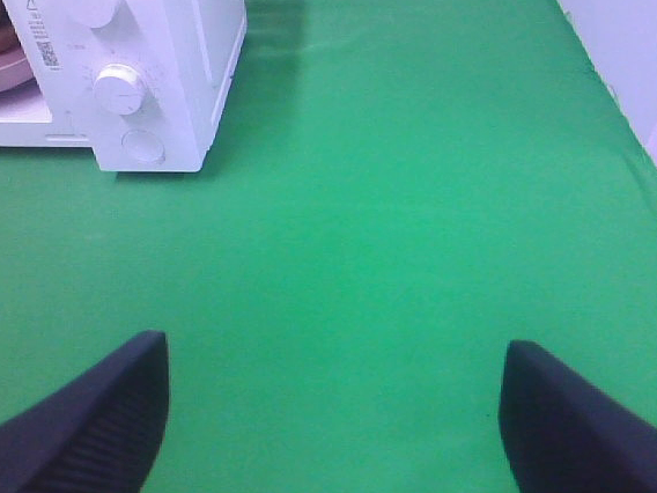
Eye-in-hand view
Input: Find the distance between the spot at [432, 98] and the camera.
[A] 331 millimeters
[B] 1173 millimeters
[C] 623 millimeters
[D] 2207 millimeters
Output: C
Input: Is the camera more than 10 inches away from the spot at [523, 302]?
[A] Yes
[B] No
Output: A
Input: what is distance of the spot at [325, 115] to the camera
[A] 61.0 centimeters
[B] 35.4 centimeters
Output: A
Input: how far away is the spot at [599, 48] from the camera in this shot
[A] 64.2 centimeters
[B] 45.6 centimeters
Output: A
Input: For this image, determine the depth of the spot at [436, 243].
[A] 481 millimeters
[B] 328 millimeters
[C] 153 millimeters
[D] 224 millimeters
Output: A
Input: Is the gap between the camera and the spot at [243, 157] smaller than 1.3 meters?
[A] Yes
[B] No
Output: A
